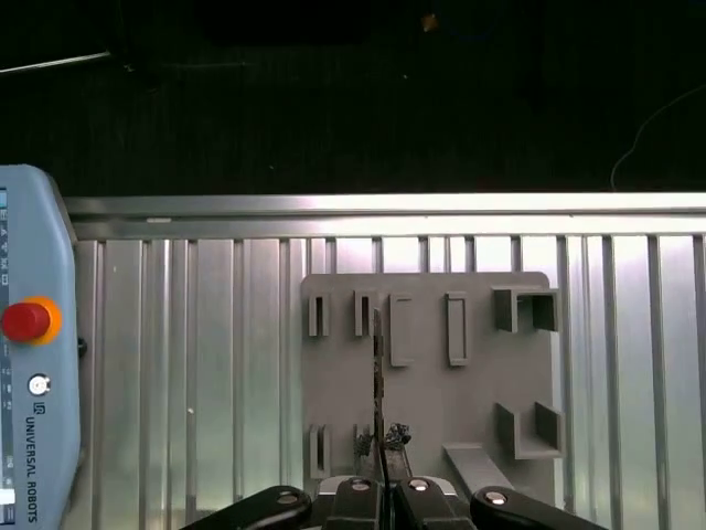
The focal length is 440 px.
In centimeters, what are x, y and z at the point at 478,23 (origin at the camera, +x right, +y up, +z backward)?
(34.4, 67.2, -117.7)

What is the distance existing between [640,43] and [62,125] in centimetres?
157.8

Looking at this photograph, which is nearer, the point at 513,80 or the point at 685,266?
the point at 685,266

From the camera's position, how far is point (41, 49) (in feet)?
3.810

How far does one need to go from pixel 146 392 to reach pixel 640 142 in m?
1.315

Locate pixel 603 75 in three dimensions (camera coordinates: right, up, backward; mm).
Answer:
(682, 528, -1169)

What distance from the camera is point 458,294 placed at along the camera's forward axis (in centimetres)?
35.2

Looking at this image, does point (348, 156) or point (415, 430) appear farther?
point (348, 156)

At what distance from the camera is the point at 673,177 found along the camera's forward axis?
45.78 inches

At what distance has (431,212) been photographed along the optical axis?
37.5 cm

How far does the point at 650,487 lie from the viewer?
363mm

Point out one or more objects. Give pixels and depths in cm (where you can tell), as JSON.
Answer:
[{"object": "red button", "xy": [28, 320], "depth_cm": 31.4}, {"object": "ram", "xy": [377, 358]}, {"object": "plate", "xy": [425, 377], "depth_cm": 36.0}]

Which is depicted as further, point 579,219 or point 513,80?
point 513,80

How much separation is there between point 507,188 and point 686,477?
0.892 metres

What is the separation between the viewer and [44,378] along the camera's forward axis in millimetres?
331

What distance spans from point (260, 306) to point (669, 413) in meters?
0.357

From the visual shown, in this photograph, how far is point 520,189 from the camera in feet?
3.787

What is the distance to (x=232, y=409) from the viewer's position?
14.42 inches
